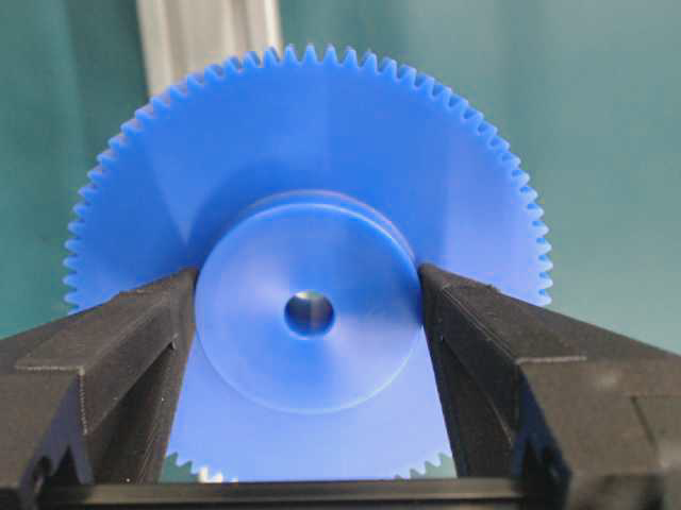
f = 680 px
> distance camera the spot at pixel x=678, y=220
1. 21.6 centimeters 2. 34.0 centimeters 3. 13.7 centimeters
2
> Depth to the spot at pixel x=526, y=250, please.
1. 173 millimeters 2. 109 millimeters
1
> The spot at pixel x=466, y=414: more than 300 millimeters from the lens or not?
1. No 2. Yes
1
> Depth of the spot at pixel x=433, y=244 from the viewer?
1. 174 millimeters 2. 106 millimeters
1
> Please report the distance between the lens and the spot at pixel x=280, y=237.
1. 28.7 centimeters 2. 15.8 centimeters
2
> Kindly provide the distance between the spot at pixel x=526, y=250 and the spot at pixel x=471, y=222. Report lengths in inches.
0.6 inches
